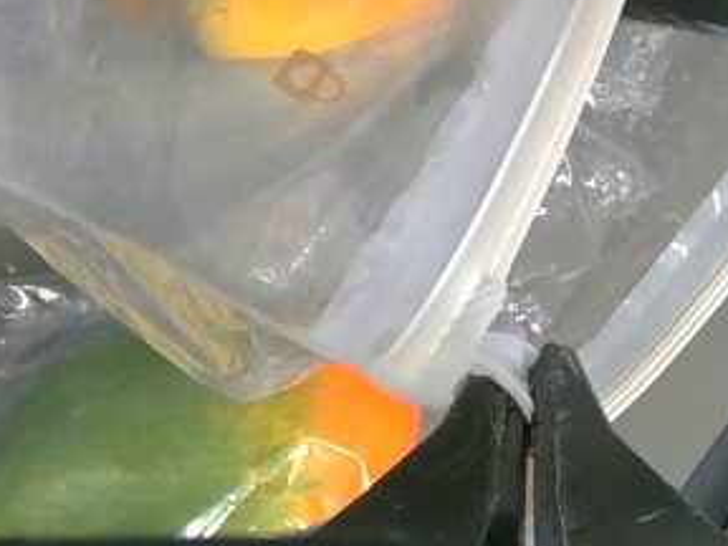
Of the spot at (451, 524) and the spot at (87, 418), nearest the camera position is the spot at (451, 524).
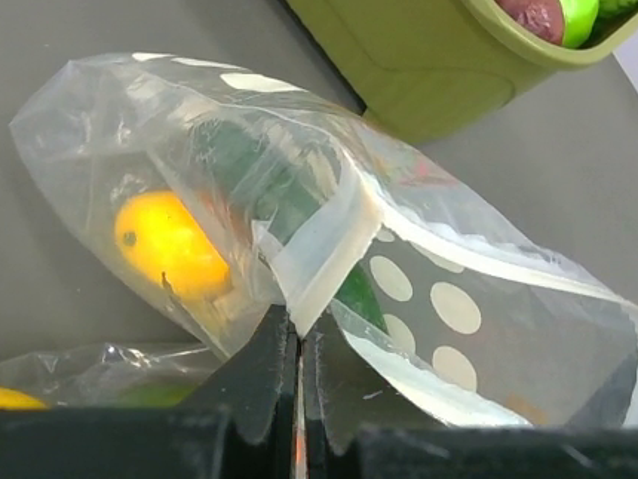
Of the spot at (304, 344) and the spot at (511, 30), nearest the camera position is the spot at (304, 344).
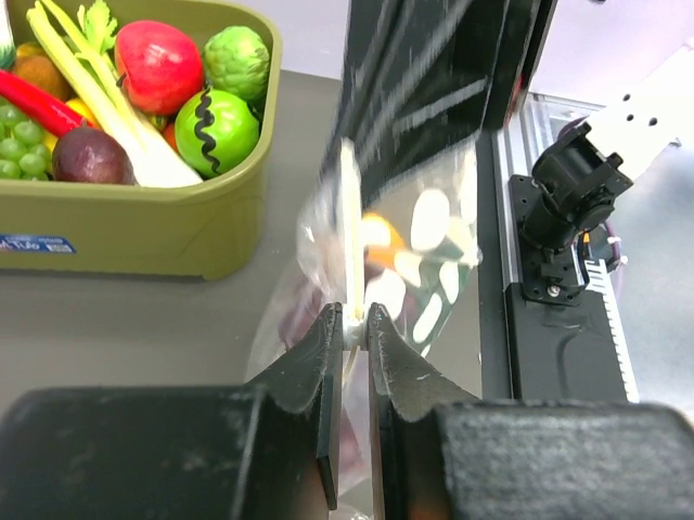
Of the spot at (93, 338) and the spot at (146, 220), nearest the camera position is the spot at (146, 220).
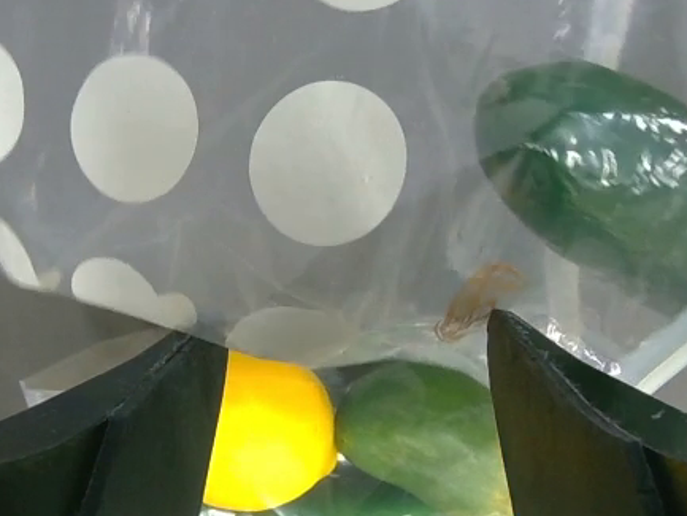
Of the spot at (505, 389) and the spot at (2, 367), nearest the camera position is the spot at (505, 389).
